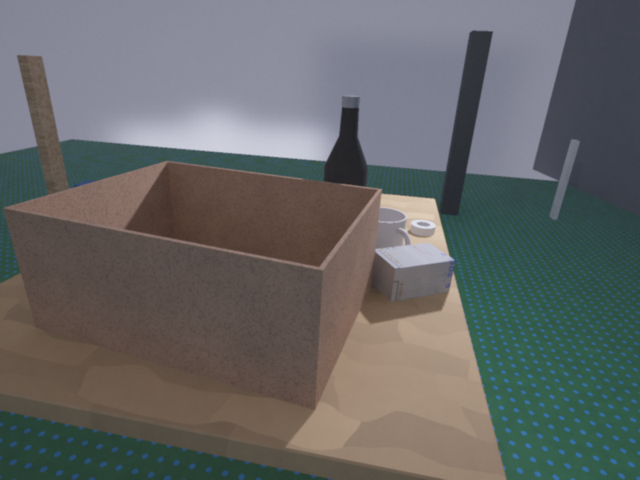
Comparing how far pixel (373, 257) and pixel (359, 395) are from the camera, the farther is pixel (373, 257).
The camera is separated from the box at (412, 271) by 63.9cm.
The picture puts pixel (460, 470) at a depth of 37.8cm.
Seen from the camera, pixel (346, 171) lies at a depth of 66.3cm.
